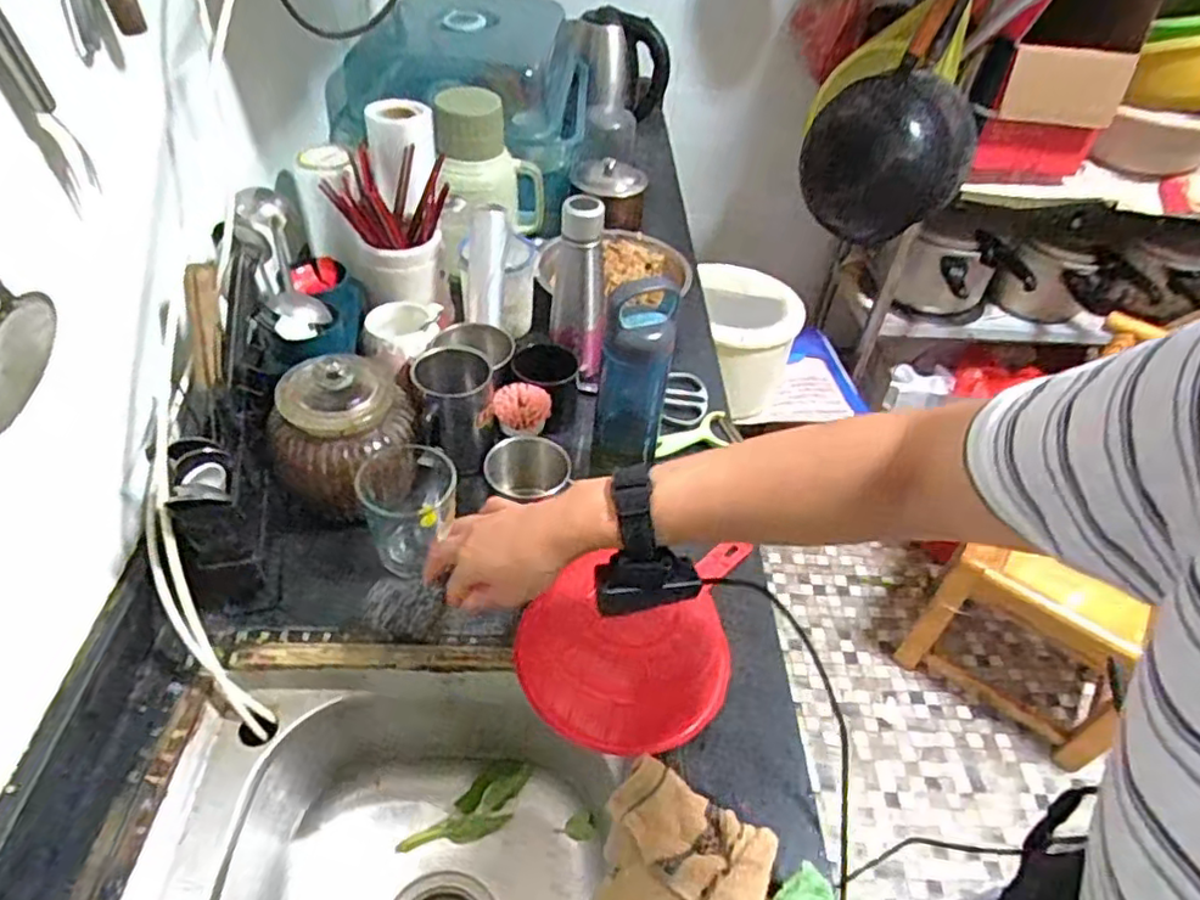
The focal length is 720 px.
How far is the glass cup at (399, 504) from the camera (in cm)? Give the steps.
Opposite edges: (405, 444), (405, 580)
Actual size ≈ 13.2 cm
Apparent size = 580 - 444 = 136 px
Distance = focal length · actual size / apparent size = 720 · 13.2 / 136 = 69.9 cm
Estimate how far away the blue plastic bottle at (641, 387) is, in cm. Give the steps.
Opposite edges: (647, 278), (624, 467)
Actual size ≈ 19.4 cm
Apparent size = √((647 - 624)² + (467 - 278)²) = 190 px
Distance = focal length · actual size / apparent size = 720 · 19.4 / 190 = 73.5 cm
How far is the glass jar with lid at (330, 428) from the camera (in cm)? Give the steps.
Opposite edges: (340, 354), (340, 520)
Actual size ≈ 16.3 cm
Apparent size = 520 - 354 = 166 px
Distance = focal length · actual size / apparent size = 720 · 16.3 / 166 = 70.7 cm
